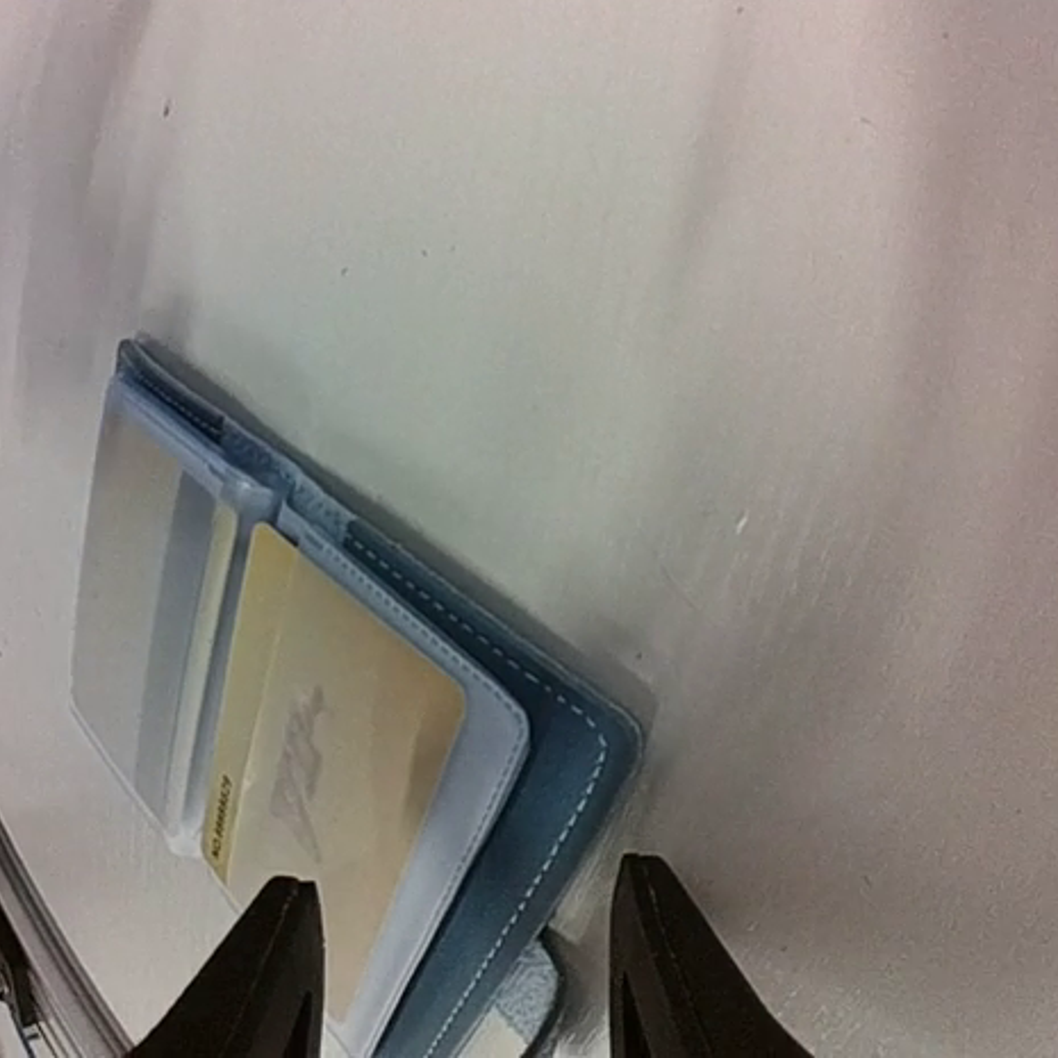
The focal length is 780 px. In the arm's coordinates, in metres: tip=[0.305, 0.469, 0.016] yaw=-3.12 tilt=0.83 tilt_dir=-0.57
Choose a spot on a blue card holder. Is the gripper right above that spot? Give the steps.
Blue card holder: pixel (583, 756)
Going straight down, the gripper lands at: (494, 885)
Error right in the picture ≈ 0.013 m
Error up in the picture ≈ 0.022 m
Picture right, in the arm's axes = (cos(yaw), sin(yaw)) = (cos(-3.12), sin(-3.12)) = (-1.000, -0.022)
Picture up, in the arm's axes = (-sin(yaw), cos(yaw)) = (0.022, -1.000)
Move = error right * picture right + error up * picture up = 0.013 * (-1.000, -0.022) + 0.022 * (0.022, -1.000) = (-0.013, -0.022) m
New position = tip + move = (0.305, 0.469) + (-0.013, -0.022) = (0.292, 0.447) m
Length of the move = sqrt((-0.013)^2 + (-0.022)^2) = 0.026 m
Lined up (within 0.02 m)? 0.026 >= 0.02, so no
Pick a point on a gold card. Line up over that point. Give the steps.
Gold card: pixel (356, 715)
Going straight down, the gripper lands at: (494, 885)
Error right in the picture ≈ -0.025 m
Error up in the picture ≈ 0.022 m
Picture right, in the arm's axes = (cos(yaw), sin(yaw)) = (cos(-3.12), sin(-3.12)) = (-1.000, -0.022)
Picture up, in the arm's axes = (-sin(yaw), cos(yaw)) = (0.022, -1.000)
Move = error right * picture right + error up * picture up = -0.025 * (-1.000, -0.022) + 0.022 * (0.022, -1.000) = (0.025, -0.021) m
New position = tip + move = (0.305, 0.469) + (0.025, -0.021) = (0.330, 0.448) m
Length of the move = sqrt(0.025^2 + (-0.021)^2) = 0.033 m
Already lined up (within 0.02 m)? 0.033 >= 0.02, so no
